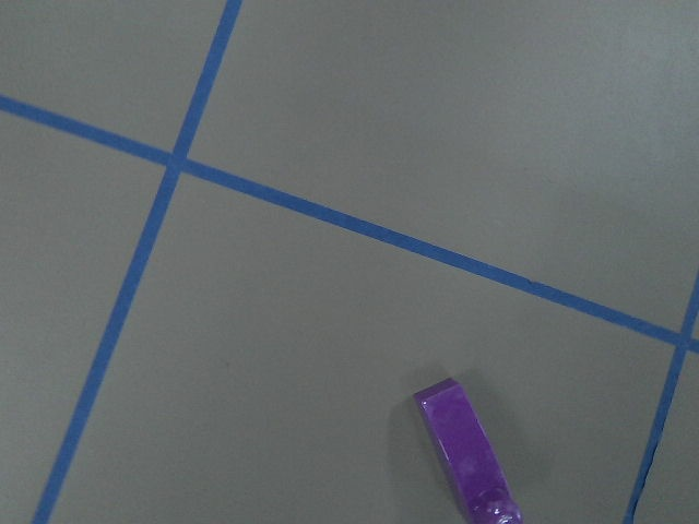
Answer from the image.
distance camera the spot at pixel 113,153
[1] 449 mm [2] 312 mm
[2]
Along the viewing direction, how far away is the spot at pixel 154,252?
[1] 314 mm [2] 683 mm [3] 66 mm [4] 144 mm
[1]
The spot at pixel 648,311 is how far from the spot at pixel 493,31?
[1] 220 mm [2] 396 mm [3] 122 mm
[1]
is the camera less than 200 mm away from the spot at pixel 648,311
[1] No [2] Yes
[1]
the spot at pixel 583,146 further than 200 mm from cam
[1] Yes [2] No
[1]
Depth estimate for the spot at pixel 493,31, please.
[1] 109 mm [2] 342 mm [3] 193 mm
[2]
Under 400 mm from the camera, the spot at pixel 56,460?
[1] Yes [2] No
[1]
